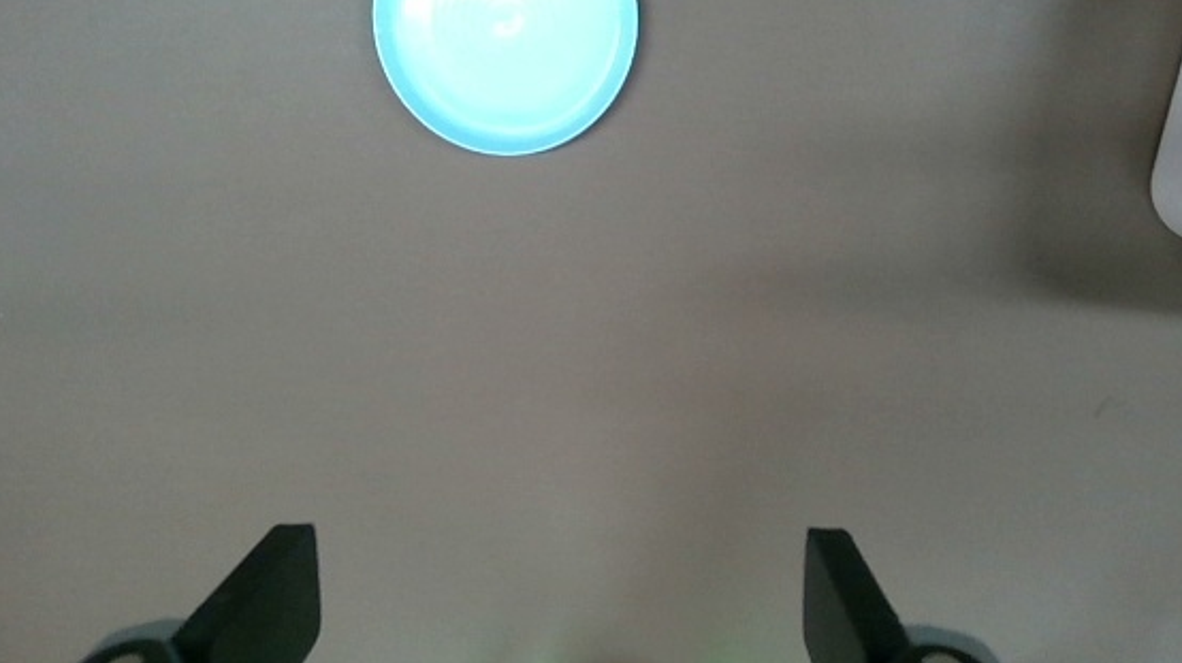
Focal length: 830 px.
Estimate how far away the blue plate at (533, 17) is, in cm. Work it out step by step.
Actual span ~ 18.2 cm
Opposite edges: (374, 17), (636, 17)
Apparent span = 636 - 374 = 262 px
Depth = focal length * actual span / apparent span = 830 * 18.2 / 262 = 57.7 cm
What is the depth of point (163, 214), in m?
0.64
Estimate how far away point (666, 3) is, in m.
0.58
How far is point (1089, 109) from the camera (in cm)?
58.0
